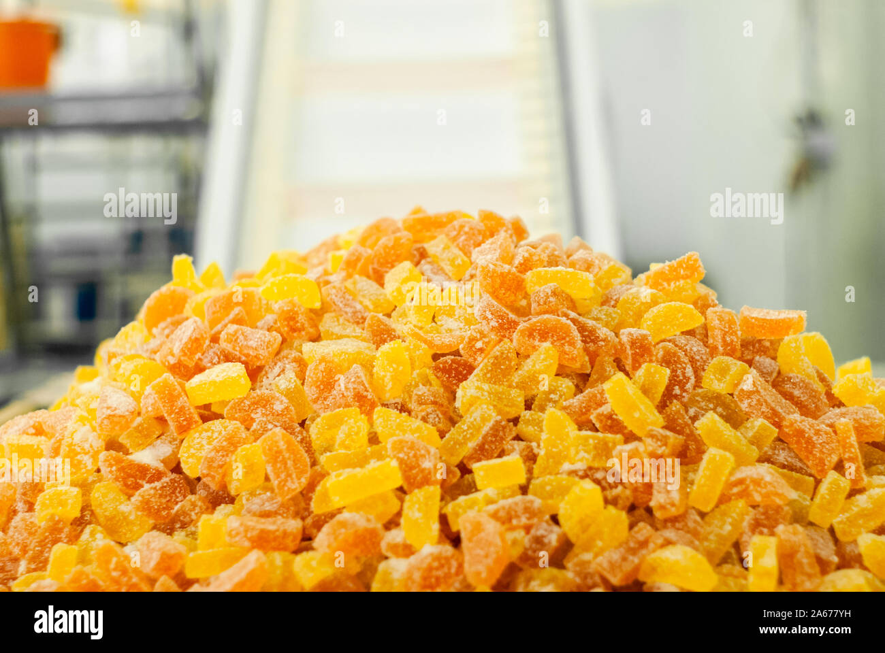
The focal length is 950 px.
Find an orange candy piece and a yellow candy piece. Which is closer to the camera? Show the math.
Orange candy piece: pixel (770, 322), depth: about 51.0 cm
Yellow candy piece: pixel (679, 569), depth: about 39.8 cm
Compare the depths: 39.8 < 51.0
Answer: yellow candy piece
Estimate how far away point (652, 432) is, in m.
0.438
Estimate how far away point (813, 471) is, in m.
0.450
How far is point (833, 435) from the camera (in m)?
0.452
